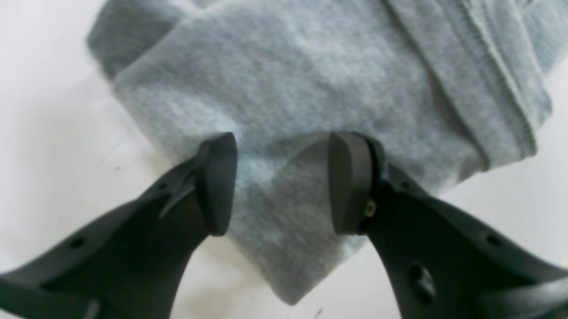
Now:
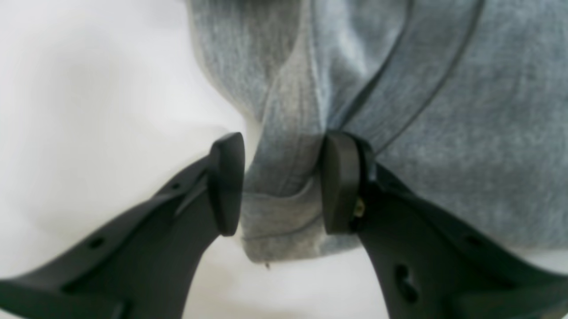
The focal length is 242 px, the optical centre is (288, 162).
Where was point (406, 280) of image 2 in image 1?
on the gripper
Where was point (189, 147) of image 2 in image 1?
[28, 223]
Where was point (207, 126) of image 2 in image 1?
[43, 200]
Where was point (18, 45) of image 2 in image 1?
out of view
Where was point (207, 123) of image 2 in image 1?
[42, 198]
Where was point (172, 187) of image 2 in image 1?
on the gripper
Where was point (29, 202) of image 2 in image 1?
out of view
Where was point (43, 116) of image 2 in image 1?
out of view
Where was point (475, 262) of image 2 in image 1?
on the gripper
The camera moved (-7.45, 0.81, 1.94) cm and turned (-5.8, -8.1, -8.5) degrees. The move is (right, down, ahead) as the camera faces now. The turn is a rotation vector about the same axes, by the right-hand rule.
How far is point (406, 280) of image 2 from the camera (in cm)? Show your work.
Same point in image 1: it moves with the camera, so can't triangulate
Estimated depth ≈ 7.0 cm
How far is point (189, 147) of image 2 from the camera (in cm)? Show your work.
Same point in image 1: (28, 223)
Lens distortion: too large to triangulate
Estimated depth ≈ 13.7 cm
